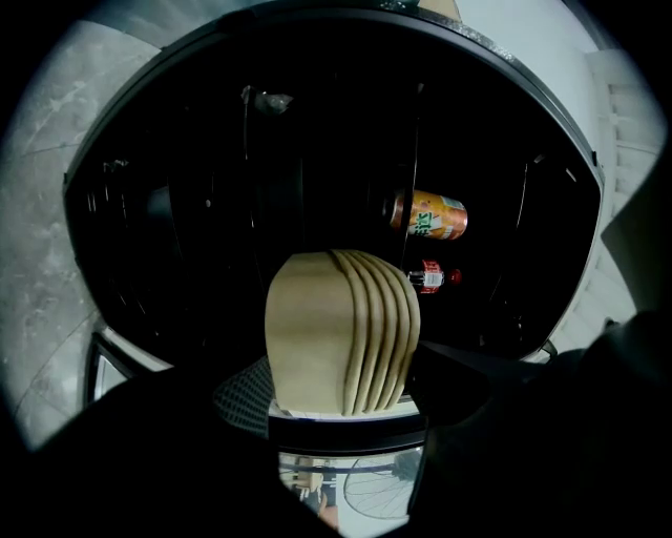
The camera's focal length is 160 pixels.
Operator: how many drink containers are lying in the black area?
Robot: two
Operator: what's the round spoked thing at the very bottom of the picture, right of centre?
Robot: a bicycle wheel
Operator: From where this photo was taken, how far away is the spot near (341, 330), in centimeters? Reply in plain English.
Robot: 6.2 cm, roughly.
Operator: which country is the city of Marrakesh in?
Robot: Morocco
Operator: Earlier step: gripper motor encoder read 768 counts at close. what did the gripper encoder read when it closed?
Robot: It read 768 counts.
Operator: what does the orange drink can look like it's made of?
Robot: metal
